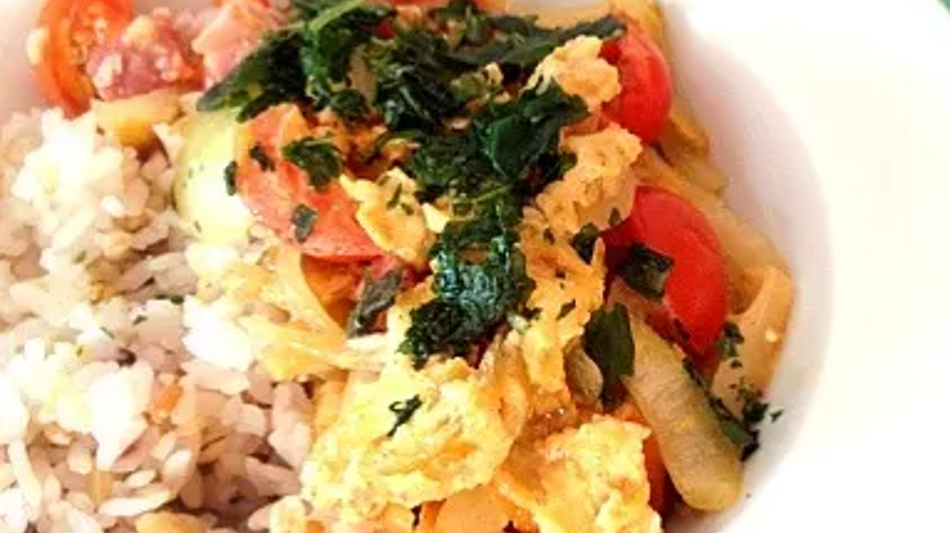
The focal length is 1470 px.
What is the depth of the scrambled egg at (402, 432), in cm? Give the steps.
Opposite edges: (319, 433), (523, 433)
Real span ≈ 3.3 cm
Span in pixels = 523 - 319 = 204 px
Depth = focal length × real span / span in pixels = 1470 × 3.3 / 204 = 23.8 cm
